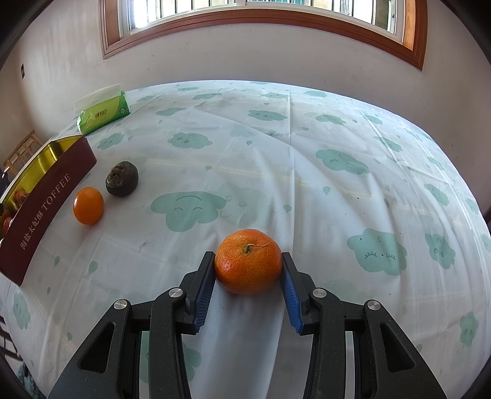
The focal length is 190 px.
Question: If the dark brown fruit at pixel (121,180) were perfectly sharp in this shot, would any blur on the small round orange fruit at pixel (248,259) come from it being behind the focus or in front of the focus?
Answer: In front of the focus

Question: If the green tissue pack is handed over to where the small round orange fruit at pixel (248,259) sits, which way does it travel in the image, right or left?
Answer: Right

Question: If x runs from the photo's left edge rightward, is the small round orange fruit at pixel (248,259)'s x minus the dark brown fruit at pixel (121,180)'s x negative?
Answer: No

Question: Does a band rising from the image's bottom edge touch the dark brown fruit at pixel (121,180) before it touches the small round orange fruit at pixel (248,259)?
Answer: No

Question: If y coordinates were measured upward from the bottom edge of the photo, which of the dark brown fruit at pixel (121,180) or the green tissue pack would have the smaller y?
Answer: The dark brown fruit

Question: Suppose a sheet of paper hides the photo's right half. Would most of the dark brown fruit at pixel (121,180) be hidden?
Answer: No

